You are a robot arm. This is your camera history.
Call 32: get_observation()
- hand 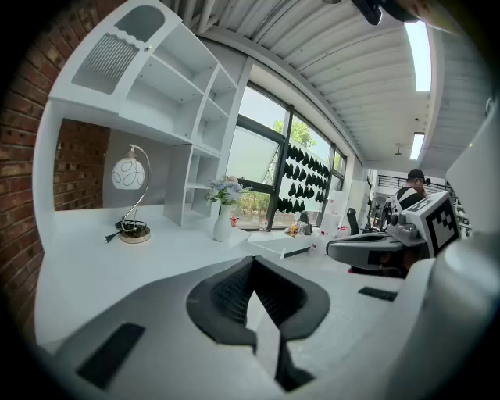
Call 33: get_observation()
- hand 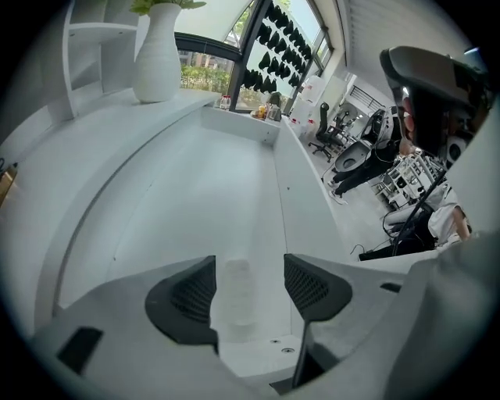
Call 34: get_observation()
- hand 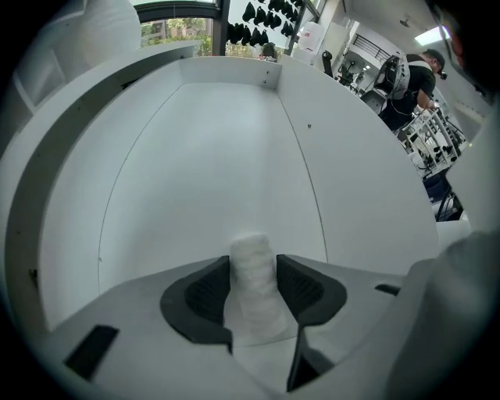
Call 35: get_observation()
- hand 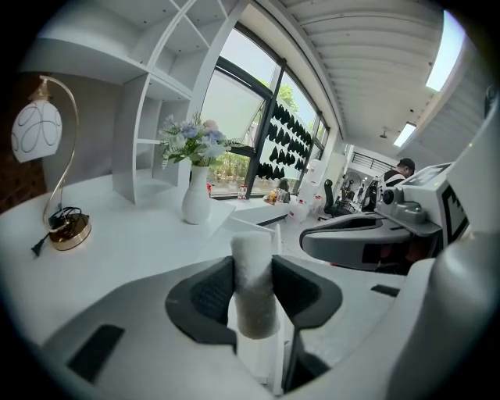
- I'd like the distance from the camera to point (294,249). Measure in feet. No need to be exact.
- 5 feet
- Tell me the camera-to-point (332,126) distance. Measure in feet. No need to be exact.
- 9 feet
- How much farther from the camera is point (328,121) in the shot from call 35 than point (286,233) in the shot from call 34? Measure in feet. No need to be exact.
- 8 feet
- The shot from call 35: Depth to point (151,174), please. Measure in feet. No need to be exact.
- 2 feet
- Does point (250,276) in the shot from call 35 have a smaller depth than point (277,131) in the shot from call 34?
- yes
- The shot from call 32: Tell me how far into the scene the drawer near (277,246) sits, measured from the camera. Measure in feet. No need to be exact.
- 6 feet
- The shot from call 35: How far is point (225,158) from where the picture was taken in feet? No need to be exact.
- 5 feet
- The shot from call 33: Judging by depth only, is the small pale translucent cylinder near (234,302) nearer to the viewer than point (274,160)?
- yes
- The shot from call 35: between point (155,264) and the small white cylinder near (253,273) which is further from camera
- point (155,264)
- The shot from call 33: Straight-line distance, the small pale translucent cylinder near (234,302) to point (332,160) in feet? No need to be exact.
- 10 feet
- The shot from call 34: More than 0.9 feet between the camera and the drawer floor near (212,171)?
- no
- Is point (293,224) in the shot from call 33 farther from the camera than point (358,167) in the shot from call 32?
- no
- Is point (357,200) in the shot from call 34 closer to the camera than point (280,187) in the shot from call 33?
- yes
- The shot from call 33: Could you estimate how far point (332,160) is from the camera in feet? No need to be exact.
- 8 feet
